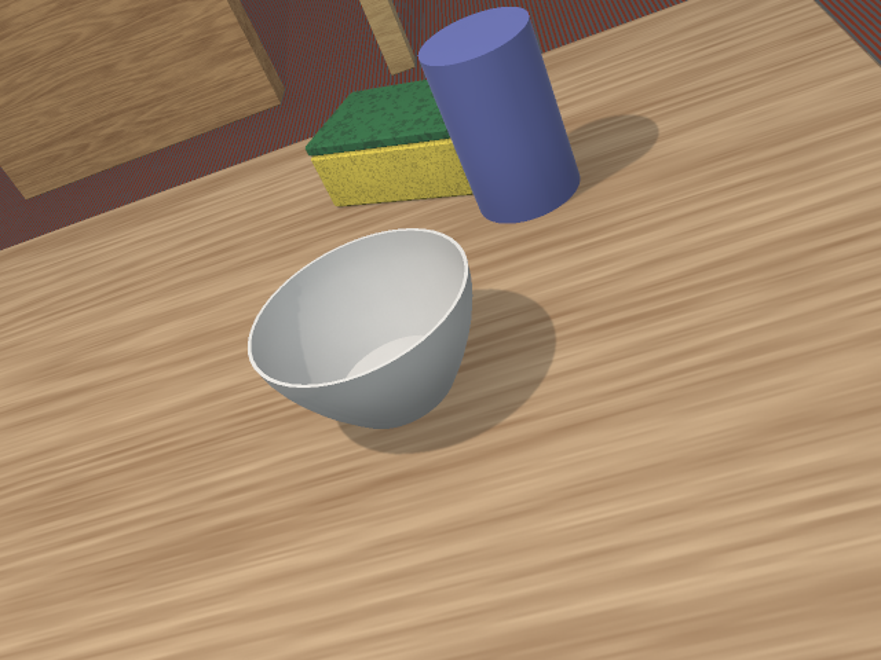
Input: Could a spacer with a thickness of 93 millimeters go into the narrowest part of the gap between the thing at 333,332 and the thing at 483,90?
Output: no
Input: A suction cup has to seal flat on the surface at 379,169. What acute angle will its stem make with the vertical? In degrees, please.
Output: 90
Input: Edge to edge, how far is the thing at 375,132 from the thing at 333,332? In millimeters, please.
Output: 89
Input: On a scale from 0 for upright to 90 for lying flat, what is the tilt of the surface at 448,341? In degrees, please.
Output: 17
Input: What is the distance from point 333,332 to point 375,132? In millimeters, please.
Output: 132
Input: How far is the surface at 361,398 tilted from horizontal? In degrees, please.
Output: 72
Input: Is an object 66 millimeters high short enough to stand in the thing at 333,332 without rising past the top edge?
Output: no
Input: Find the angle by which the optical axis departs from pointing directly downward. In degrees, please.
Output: 54
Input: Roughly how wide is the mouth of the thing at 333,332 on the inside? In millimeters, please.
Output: 86
